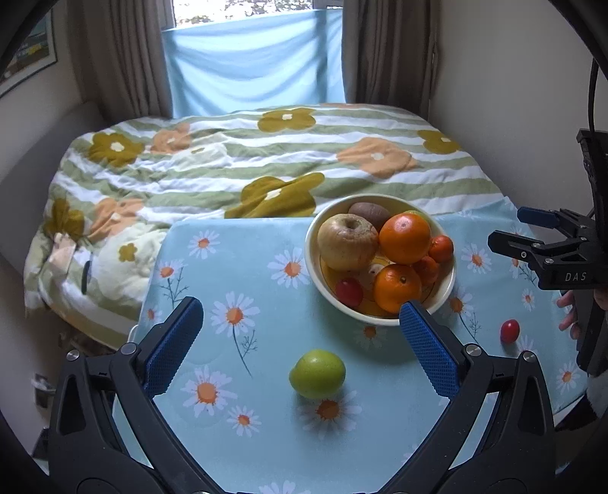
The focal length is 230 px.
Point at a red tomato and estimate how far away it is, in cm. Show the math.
Location: (349, 290)
Edges: (337, 283), (362, 300)
Size in pixels = sqrt((362 - 337)**2 + (300 - 283)**2) = 30 px
Actual size ~ 3.4 cm
Distance from the camera = focal length * actual size / size in pixels = 230 * 3.4 / 30 = 26.1 cm
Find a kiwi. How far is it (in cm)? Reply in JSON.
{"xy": [370, 211], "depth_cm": 30.7}
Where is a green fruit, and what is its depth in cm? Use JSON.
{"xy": [317, 376], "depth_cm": 17.4}
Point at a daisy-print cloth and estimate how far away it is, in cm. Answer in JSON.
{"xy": [231, 404], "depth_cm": 19.1}
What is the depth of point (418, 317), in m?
0.091
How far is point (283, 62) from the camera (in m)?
1.146
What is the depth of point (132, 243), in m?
0.551
